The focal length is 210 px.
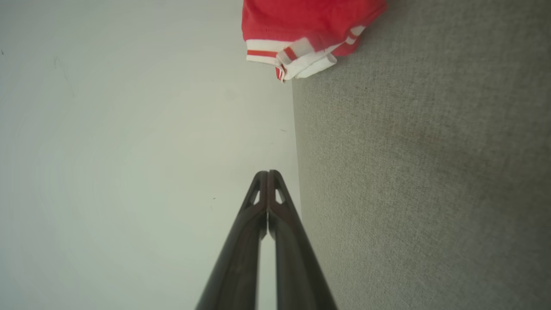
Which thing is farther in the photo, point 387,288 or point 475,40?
point 387,288

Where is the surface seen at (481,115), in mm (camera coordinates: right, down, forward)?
(98, -19, 96)

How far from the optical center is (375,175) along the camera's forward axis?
18.5cm

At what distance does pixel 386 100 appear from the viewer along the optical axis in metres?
0.156

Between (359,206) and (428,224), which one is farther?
(359,206)

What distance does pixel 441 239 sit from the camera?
0.129m

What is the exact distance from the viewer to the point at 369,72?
6.72 inches

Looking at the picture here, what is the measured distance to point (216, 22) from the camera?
44.4 centimetres

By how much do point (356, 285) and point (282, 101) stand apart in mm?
410

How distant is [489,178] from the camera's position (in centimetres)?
9.7

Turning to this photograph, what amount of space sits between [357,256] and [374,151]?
14.0 cm

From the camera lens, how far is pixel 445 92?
0.365 ft

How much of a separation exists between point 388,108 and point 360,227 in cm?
13.4

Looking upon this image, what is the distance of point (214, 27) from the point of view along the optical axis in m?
0.447

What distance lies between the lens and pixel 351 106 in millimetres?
206

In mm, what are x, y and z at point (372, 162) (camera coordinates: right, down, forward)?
(87, 7, 188)

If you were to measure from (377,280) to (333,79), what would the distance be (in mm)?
216

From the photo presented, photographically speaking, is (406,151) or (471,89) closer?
(471,89)

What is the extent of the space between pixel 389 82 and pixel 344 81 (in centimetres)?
7.0

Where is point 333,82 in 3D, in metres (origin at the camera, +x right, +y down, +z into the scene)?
(0.068, -0.082, 0.241)

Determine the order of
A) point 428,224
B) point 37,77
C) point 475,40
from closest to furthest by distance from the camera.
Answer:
point 475,40 < point 428,224 < point 37,77

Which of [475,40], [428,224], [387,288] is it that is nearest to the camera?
[475,40]

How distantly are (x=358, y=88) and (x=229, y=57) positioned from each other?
37.1 cm
